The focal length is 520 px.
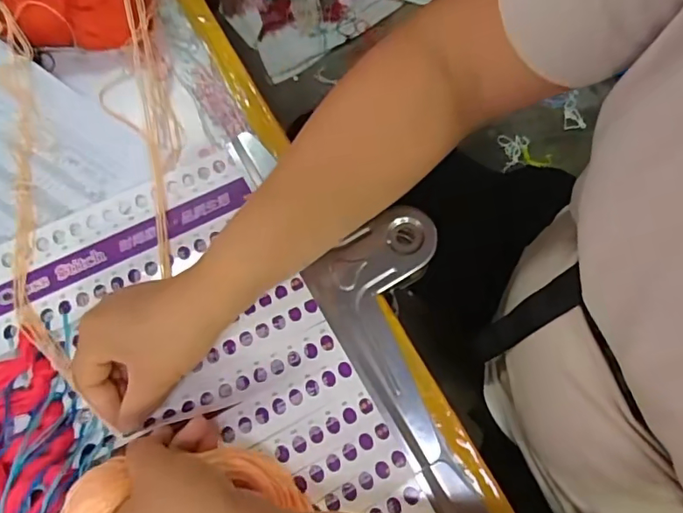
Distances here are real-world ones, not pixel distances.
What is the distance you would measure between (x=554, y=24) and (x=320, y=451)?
31.2 centimetres

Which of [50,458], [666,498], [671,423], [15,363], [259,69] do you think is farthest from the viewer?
[259,69]

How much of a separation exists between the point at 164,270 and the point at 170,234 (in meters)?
0.030

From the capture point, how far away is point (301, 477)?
0.368m

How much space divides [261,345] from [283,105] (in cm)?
83.1

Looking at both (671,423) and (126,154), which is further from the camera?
(126,154)

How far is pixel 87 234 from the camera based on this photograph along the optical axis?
1.405ft

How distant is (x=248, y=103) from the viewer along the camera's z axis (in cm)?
45.4

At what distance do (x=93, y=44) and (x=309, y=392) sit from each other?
1.164 feet

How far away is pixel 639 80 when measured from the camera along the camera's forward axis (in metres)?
0.253

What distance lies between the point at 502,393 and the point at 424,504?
0.128 m

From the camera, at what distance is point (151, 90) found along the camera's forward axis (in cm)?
46.8

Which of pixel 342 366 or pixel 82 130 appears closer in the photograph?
pixel 342 366

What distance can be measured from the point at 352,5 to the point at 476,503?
112.0cm

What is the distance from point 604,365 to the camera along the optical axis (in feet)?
1.084

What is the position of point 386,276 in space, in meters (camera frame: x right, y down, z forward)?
(0.035, 0.015, 0.398)

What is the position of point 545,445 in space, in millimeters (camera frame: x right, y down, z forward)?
(148, 137, 367)

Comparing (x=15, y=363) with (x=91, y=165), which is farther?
(x=91, y=165)

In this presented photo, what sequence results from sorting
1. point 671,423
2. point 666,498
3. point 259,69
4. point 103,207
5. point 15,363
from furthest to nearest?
1. point 259,69
2. point 103,207
3. point 15,363
4. point 666,498
5. point 671,423

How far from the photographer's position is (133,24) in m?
0.456

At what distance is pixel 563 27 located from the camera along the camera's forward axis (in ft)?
0.905

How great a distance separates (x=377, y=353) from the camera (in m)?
0.390

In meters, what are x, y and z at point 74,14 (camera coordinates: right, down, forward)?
(-0.220, -0.200, 0.448)
